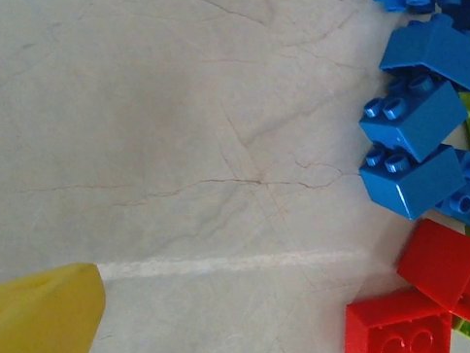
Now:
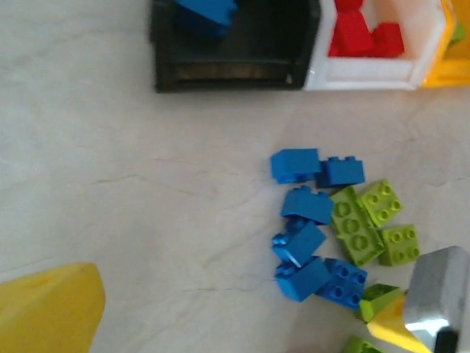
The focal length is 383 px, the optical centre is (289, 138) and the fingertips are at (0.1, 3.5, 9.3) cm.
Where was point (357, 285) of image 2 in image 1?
out of view
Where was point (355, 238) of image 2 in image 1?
out of view
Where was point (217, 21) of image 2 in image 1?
out of view
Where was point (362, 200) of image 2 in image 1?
out of view
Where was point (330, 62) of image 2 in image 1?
out of view
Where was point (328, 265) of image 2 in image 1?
[460, 162]
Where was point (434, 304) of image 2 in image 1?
out of view
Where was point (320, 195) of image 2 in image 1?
out of view
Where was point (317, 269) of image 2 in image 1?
[445, 167]
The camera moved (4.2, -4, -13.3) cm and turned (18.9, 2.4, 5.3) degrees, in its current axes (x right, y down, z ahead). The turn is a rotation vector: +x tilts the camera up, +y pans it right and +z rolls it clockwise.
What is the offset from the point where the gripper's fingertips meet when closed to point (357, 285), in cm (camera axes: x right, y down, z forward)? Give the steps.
In image 1: out of view, so can't triangulate
Depth ≈ 30.5 cm
Right of the camera = (x − centre x) × depth / focal length = (357 − 289) × 30.5 / 383 = 5.4 cm
Down from the camera = (y − centre y) × depth / focal length = (285 − 138) × 30.5 / 383 = 11.7 cm
From the fingertips = (right, down, depth) − fingertips = (5.4, 11.7, 30.5) − (0.1, 3.5, 9.3) = (5.3, 8.2, 21.2) cm
Is that point where the fingertips would close? no
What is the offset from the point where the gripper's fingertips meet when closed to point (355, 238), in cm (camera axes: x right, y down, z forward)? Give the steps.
In image 1: out of view, so can't triangulate
Depth ≈ 32.3 cm
Right of the camera = (x − centre x) × depth / focal length = (355 − 289) × 32.3 / 383 = 5.6 cm
Down from the camera = (y − centre y) × depth / focal length = (238 − 138) × 32.3 / 383 = 8.4 cm
From the fingertips = (right, down, depth) − fingertips = (5.6, 8.4, 32.3) − (0.1, 3.5, 9.3) = (5.5, 4.9, 23.0) cm
Is that point where the fingertips would close? no
